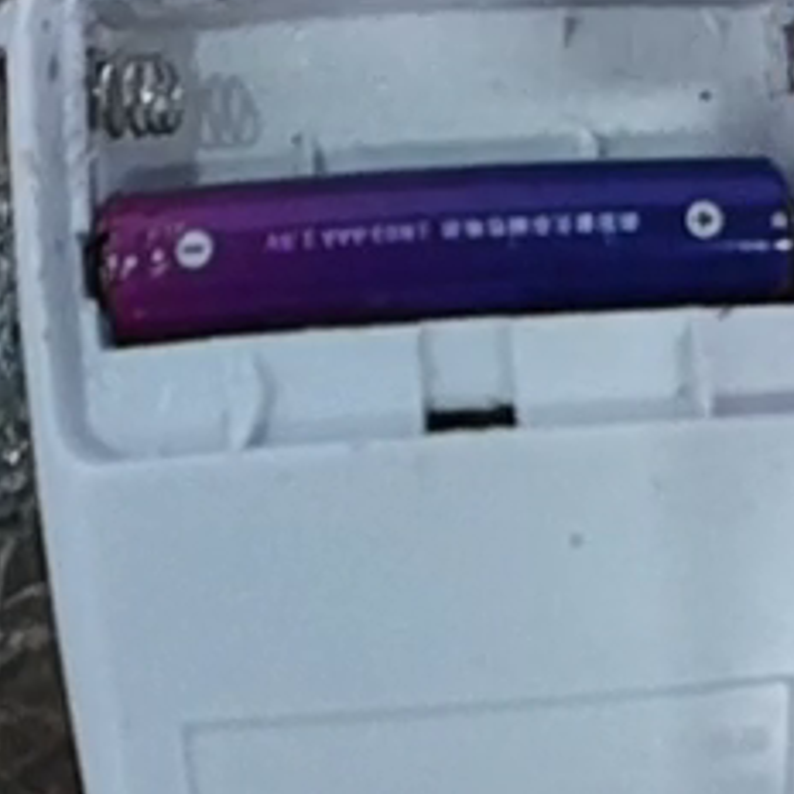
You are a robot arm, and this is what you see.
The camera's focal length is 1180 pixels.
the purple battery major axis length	0.04 metres
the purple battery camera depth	0.07 metres
